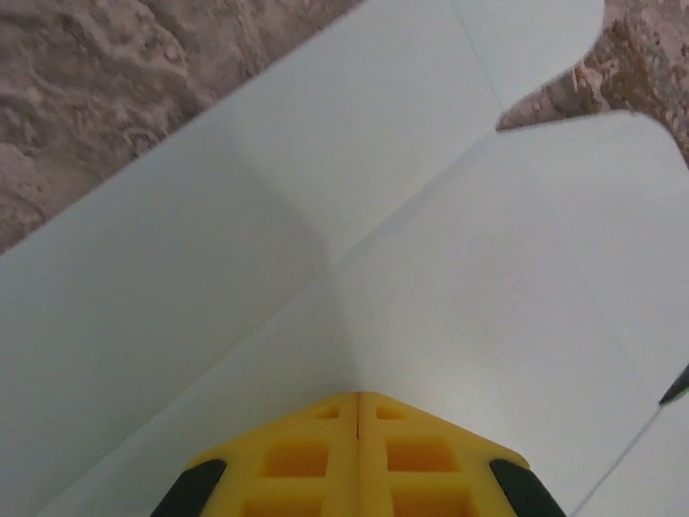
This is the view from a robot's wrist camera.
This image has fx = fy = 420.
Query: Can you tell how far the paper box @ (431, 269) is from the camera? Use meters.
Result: 0.102 meters from the camera.
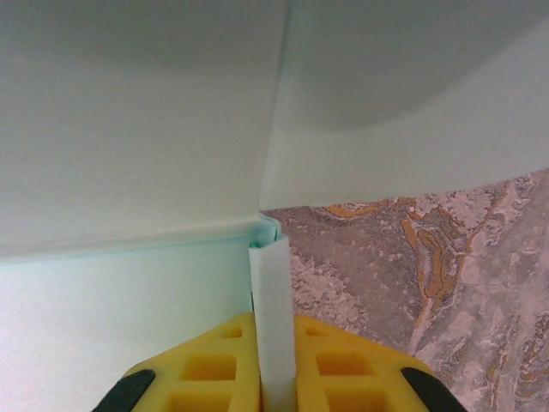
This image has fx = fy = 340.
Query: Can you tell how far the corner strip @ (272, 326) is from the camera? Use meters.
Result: 0.064 meters from the camera.
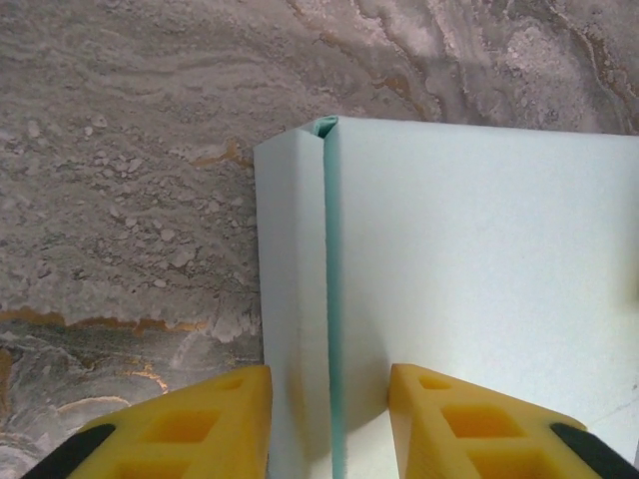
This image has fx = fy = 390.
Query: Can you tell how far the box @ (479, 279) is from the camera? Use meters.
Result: 0.104 meters from the camera.
